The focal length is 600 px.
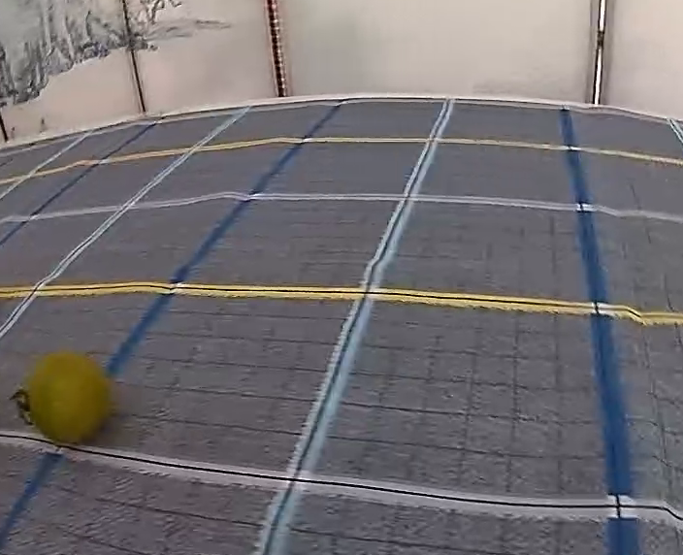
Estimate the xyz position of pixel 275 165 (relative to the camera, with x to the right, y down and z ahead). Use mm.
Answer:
(-50, -84, 441)

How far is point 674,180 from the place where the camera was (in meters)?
0.36

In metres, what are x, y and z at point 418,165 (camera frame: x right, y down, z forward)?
(0.051, -0.078, 0.408)

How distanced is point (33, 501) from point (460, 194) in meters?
0.28

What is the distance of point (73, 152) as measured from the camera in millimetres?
599

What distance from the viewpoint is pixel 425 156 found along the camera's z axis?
0.42m

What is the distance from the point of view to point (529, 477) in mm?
175

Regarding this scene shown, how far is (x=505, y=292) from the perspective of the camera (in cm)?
26.4

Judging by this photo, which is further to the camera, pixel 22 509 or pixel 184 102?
pixel 184 102

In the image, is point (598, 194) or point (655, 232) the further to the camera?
point (598, 194)

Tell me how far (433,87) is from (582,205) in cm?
61.1

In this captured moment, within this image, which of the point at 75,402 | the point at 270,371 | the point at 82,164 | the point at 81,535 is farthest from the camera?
the point at 82,164

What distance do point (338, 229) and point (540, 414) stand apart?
6.80 inches

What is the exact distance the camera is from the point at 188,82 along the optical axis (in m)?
1.14

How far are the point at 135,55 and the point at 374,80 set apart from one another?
24.58 inches

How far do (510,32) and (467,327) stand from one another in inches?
27.96

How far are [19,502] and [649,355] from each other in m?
0.26

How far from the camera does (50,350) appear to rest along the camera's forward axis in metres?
0.28

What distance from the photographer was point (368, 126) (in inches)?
19.50

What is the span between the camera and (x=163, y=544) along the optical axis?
0.17 m

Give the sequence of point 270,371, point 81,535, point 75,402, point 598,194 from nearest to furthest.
1. point 81,535
2. point 75,402
3. point 270,371
4. point 598,194

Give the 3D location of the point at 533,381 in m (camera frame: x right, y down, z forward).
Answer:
(0.071, 0.038, 0.213)
